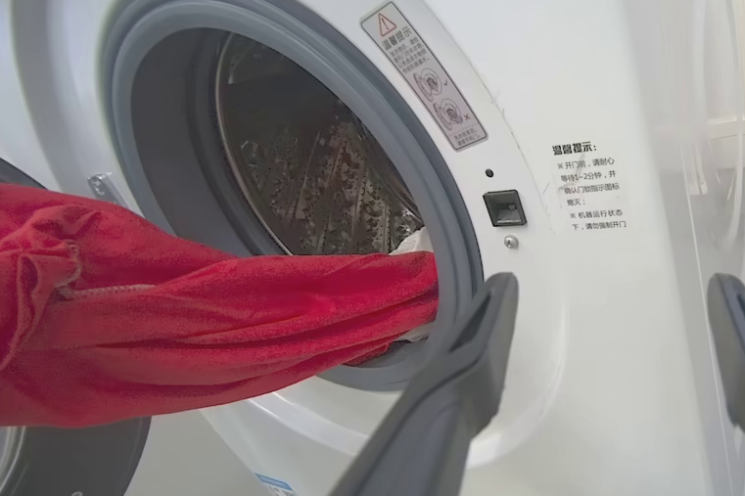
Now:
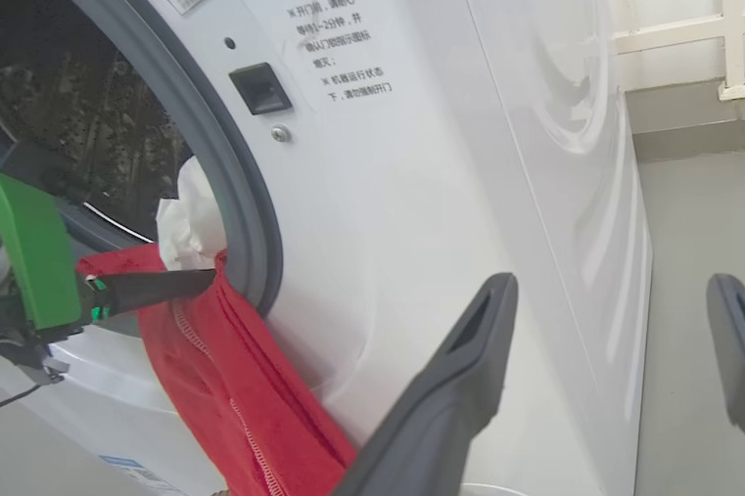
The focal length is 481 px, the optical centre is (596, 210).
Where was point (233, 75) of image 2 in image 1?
[485, 196]
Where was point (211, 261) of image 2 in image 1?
[411, 326]
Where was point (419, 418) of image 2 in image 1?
on the gripper
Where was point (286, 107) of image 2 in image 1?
[522, 223]
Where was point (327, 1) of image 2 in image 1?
[591, 160]
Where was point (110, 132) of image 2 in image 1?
[311, 195]
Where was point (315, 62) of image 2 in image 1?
[568, 201]
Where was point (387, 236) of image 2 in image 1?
[588, 334]
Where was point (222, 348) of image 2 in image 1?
hidden
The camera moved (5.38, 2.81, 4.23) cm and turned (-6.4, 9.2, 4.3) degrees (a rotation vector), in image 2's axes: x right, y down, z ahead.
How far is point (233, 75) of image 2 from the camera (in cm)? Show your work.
In image 1: (485, 196)
Lens distortion: too large to triangulate
Depth by eye ≈ 20.1 cm
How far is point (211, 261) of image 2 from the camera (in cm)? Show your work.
In image 1: (411, 326)
Lens distortion: too large to triangulate
Depth by eye ≈ 29.6 cm
